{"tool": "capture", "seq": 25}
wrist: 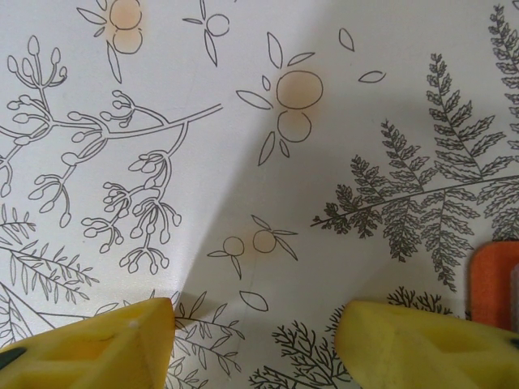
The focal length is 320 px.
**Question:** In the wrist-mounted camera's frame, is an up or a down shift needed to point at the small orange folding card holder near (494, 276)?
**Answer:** up

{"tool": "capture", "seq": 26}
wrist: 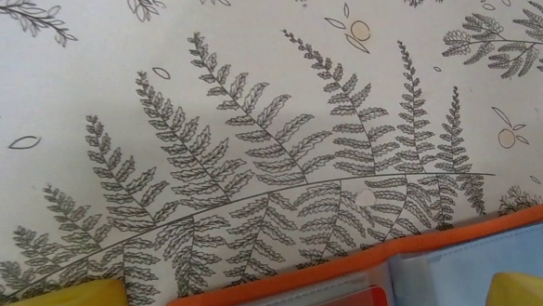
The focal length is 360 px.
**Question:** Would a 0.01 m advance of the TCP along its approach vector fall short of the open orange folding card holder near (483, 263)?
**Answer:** yes

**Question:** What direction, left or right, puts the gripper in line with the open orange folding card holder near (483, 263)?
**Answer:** right

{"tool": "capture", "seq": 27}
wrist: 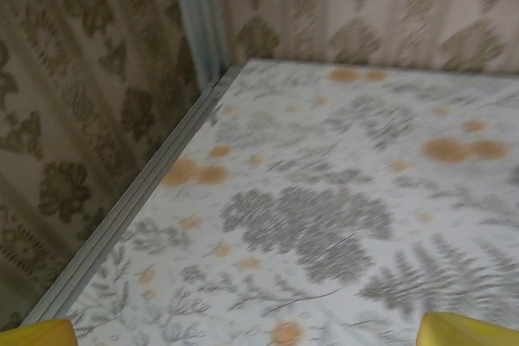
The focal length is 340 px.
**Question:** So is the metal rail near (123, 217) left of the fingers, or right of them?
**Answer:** left

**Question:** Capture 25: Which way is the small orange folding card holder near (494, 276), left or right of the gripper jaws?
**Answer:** right

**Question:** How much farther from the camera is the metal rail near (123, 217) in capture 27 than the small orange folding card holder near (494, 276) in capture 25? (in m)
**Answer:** 0.284 m

